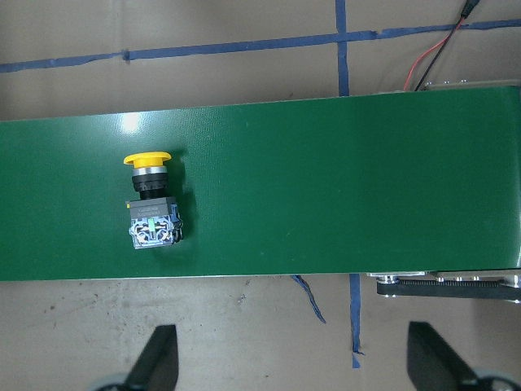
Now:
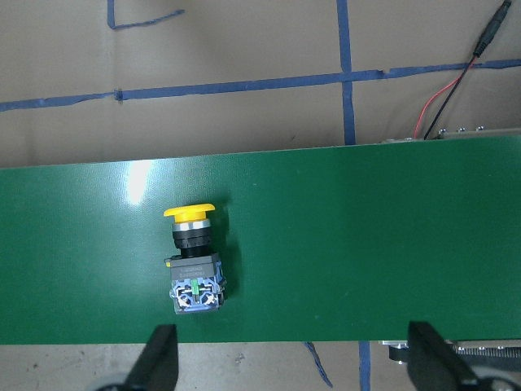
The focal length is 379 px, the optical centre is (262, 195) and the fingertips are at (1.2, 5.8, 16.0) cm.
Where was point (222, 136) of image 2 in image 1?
[223, 94]
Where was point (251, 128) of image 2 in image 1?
[250, 86]
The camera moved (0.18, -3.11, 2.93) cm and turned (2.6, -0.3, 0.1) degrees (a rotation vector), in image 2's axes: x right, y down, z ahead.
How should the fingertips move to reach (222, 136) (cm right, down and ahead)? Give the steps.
Same point in image 1: (223, 94)
Lens distortion: small
Without the rotation = (223, 94) rotated by (-2.6, 0.3, -0.1) degrees = (225, 112)
Shift in y = 112 - 136 = -24 px
Pixels from centre = 112 - 195 = -83 px
Depth = (focal length * move down - pixels from centre * move ahead) / shift = (379 * (-3.11) - (-83) * 2.93) / (-24) = (-1178.69 - (-243.19)) / (-24) = -935.5 / (-24) = 39.0 cm
Right of the camera = (x - centre x) * depth / focal length = (222 - 262) * 39.0 / 379 = -4.1 cm
Down from the camera = (y - centre y) * depth / focal length = (136 - 195) * 39.0 / 379 = -6.1 cm
Offset = (right, down, depth) - fingertips = (-4.1, -6.1, 39.0) - (1.2, 5.8, 16.0) = (-5.3, -11.9, 23.0) cm
Would closing now pinch that exact spot? no
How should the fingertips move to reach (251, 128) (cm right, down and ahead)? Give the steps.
Same point in image 1: (250, 86)
Lens distortion: small
Without the rotation = (250, 86) rotated by (-2.6, 0.3, -0.1) degrees = (252, 104)
Shift in y = 104 - 128 = -24 px
Pixels from centre = 104 - 195 = -91 px
Depth = (focal length * move down - pixels from centre * move ahead) / shift = (379 * (-3.11) - (-91) * 2.93) / (-24) = (-1178.69 - (-266.63)) / (-24) = -912.06 / (-24) = 38.0 cm
Right of the camera = (x - centre x) * depth / focal length = (251 - 262) * 38.0 / 379 = -1.1 cm
Down from the camera = (y - centre y) * depth / focal length = (128 - 195) * 38.0 / 379 = -6.7 cm
Offset = (right, down, depth) - fingertips = (-1.1, -6.7, 38.0) - (1.2, 5.8, 16.0) = (-2.3, -12.5, 22.0) cm
Would closing now pinch that exact spot? no
